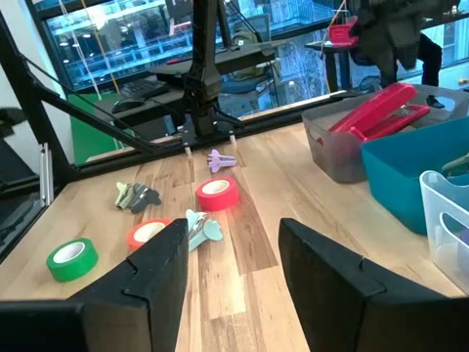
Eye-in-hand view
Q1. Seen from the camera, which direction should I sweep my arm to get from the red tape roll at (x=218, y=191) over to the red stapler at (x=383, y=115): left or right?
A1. right

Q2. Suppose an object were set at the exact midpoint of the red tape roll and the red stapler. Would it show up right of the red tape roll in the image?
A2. yes

